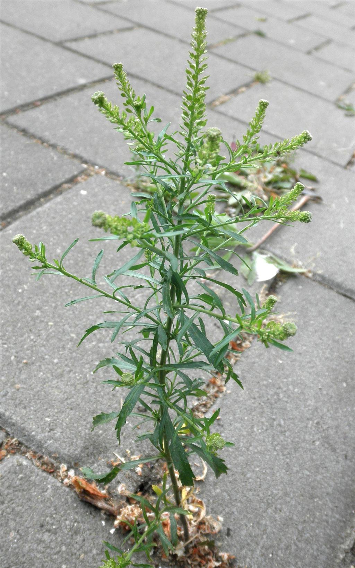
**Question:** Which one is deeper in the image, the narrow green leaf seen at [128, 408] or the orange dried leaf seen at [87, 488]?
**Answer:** orange dried leaf

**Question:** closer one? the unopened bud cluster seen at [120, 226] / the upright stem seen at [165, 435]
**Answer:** unopened bud cluster

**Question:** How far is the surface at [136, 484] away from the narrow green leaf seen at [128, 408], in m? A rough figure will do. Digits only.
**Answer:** 0.12

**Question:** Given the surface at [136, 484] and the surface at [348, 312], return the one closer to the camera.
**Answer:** surface at [136, 484]

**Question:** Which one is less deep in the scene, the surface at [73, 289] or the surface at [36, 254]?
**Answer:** surface at [36, 254]

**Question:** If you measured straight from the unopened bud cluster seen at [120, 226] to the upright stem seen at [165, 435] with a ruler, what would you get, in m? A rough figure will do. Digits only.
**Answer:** 0.16

